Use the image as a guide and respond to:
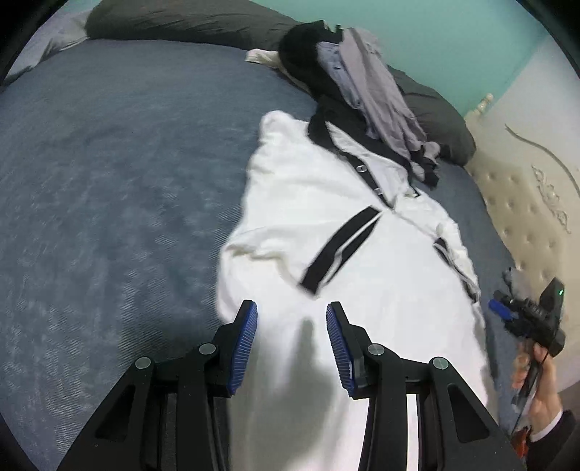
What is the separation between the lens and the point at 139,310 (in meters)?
0.110

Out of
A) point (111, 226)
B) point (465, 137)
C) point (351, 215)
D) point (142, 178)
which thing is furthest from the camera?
point (465, 137)

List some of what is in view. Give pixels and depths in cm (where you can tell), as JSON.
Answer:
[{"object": "white polo shirt", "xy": [327, 202], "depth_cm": 23.4}, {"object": "blue bedspread", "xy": [108, 163], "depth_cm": 14.4}, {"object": "cream tufted headboard", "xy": [525, 202]}]

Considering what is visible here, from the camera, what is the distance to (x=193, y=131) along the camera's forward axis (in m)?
0.214

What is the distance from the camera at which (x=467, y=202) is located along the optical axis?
70.3cm

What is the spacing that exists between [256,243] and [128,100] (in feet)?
0.926

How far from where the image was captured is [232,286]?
0.461ft

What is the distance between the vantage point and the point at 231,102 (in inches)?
11.24

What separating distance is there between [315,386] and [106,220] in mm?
194

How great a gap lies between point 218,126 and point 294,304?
22.5 cm

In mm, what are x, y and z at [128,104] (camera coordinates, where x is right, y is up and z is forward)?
(-216, 189, 193)

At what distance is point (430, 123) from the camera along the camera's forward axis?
0.716m

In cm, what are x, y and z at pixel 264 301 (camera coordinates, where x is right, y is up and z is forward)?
(-1.8, -3.8, 14.8)

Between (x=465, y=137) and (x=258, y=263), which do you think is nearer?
(x=258, y=263)

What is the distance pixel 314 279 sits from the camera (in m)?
0.175

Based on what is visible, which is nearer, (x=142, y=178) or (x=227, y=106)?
(x=142, y=178)

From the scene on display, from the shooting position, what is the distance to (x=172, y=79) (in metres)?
0.266

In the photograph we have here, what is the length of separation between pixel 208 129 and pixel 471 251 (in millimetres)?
639
